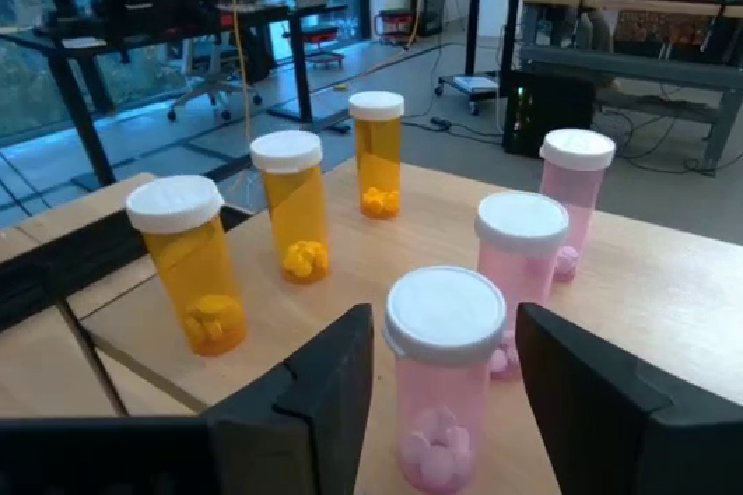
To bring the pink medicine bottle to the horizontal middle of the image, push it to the left.
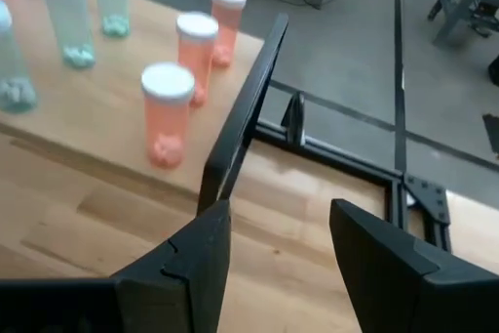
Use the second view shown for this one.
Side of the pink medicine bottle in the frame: left.
